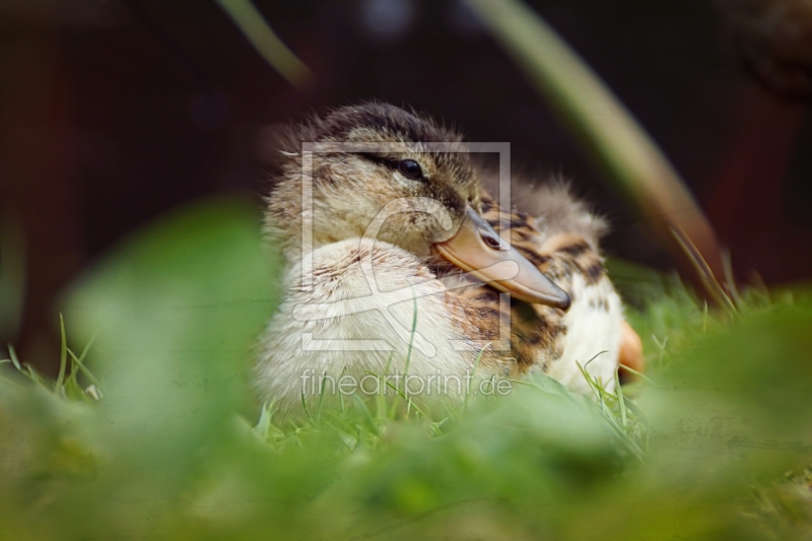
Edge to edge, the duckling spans 9 cm.
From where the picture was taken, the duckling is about 33 cm away.
